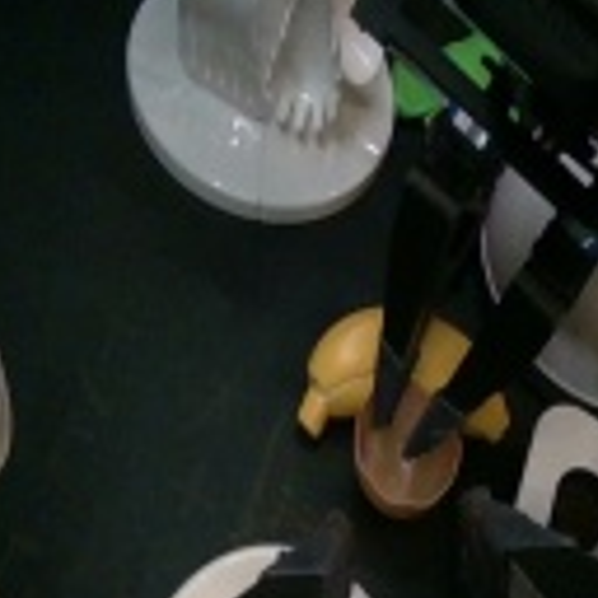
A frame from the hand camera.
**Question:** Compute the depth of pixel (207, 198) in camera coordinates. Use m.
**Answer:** 0.344 m

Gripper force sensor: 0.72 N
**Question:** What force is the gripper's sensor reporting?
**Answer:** 0.72 N

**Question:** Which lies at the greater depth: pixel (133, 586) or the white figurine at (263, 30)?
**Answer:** the white figurine at (263, 30)

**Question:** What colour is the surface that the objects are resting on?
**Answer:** The surface is a very dark green, almost black.

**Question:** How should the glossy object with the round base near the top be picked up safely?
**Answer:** Grip it gently and keep it upright, since it looks like it could chip or break if dropped.

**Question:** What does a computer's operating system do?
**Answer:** It manages the computer's hardware and lets other programs run on it.

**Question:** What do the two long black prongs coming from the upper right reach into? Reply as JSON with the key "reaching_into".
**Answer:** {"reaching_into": "the brown cup-shaped part of a yellow and brown object"}

